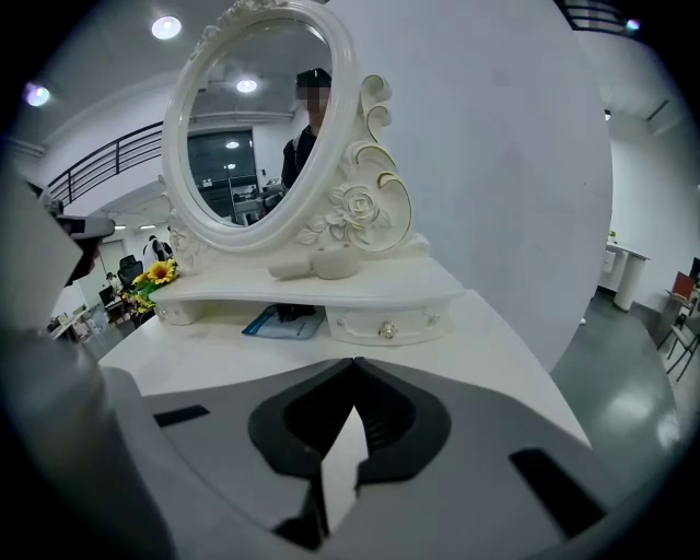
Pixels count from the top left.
(1) depth from camera for the knob
Measure in inches.
Solution: 8.6
(2) How far from point x=219, y=290 is point x=426, y=240? Measure in inches.
Solution: 15.3
